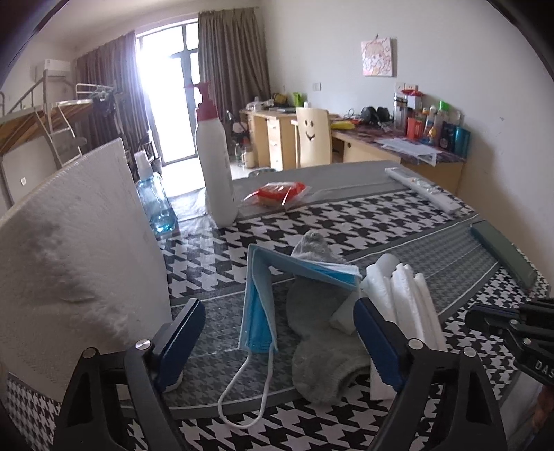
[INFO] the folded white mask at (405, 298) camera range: 150 millimeters
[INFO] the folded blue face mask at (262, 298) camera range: 151 millimeters
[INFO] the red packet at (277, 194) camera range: 317 millimeters
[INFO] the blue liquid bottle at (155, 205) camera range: 277 millimeters
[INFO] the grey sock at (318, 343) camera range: 147 millimeters
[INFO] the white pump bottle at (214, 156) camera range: 238 millimeters
